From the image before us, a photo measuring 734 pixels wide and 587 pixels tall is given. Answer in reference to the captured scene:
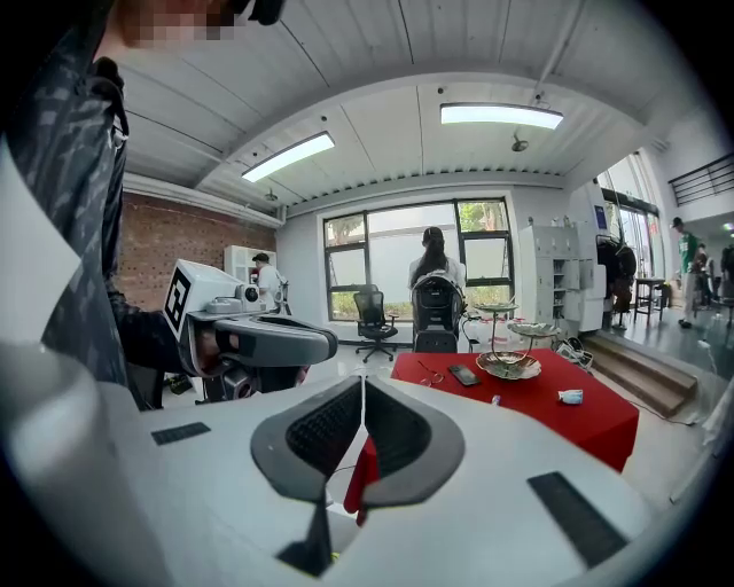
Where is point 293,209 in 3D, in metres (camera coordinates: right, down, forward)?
(-1.541, -1.757, 3.360)

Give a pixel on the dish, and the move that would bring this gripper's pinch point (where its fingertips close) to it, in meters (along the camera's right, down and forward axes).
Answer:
(507,365), offset (0.569, 0.240, 0.433)

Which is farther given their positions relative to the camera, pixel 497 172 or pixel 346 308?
pixel 346 308

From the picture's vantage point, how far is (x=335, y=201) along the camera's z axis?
3058 mm

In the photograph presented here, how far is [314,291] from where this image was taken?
135.42 inches

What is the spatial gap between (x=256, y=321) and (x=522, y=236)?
3312 millimetres

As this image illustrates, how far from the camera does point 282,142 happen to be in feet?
5.236

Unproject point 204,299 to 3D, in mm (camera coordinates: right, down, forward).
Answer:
(-152, 8, 130)

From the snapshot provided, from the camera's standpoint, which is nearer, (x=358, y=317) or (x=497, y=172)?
(x=497, y=172)

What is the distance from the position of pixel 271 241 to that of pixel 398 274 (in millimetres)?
2855

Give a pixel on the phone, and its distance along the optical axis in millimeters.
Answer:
(463, 375), 579 millimeters

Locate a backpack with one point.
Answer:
(434, 287)

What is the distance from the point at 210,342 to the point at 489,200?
381.2cm

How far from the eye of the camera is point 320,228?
3432 mm

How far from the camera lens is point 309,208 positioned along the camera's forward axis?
127.66 inches

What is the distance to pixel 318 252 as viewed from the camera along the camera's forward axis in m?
3.357

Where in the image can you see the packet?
(571, 394)

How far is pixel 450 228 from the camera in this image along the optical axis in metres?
2.863

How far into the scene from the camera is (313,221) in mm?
3351

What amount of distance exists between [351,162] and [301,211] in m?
1.613

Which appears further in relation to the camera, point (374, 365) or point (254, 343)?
point (374, 365)
